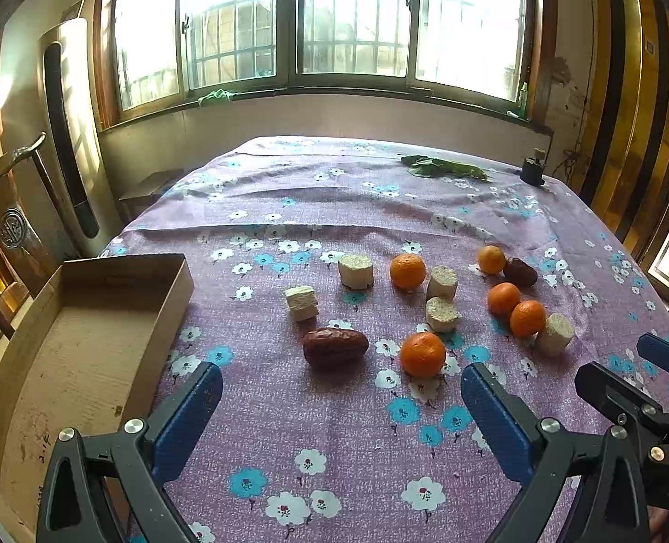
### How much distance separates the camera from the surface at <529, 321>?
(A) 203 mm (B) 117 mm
(A) 203 mm

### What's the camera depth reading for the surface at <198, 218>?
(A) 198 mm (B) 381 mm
(B) 381 mm

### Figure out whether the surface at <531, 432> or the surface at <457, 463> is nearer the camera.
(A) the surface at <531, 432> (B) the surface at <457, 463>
(A) the surface at <531, 432>

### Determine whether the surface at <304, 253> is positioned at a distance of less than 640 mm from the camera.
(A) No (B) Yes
(B) Yes

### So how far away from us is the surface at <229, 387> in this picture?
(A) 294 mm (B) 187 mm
(B) 187 mm

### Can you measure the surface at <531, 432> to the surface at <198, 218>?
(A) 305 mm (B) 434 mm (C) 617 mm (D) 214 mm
(B) 434 mm

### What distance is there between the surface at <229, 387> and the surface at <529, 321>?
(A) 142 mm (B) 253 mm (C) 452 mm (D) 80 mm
(B) 253 mm

